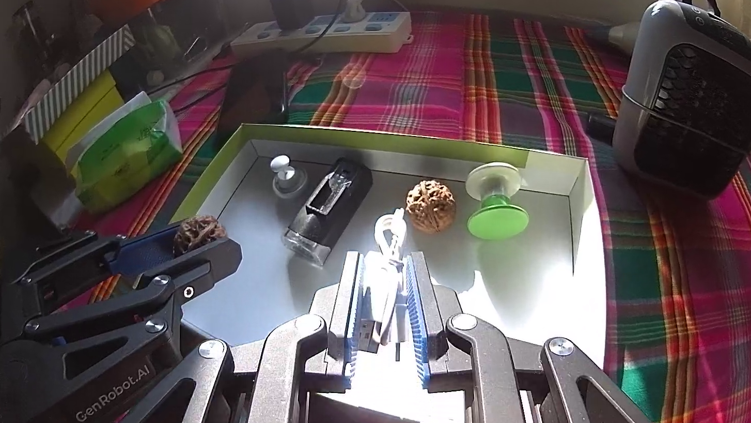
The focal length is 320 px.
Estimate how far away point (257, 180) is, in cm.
22.6
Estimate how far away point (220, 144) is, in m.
0.269
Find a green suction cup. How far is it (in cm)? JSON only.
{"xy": [499, 221], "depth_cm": 15.2}
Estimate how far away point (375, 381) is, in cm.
12.9
